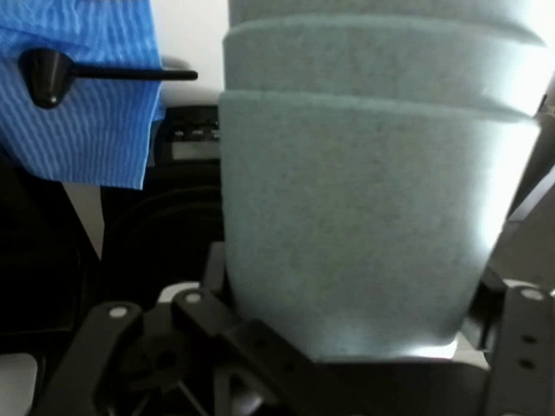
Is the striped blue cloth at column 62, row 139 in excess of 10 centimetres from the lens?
Yes.

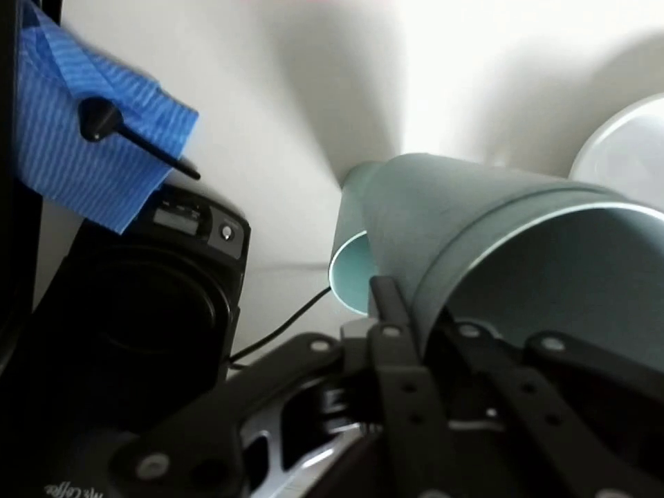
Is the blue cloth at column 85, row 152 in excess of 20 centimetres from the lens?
Yes.

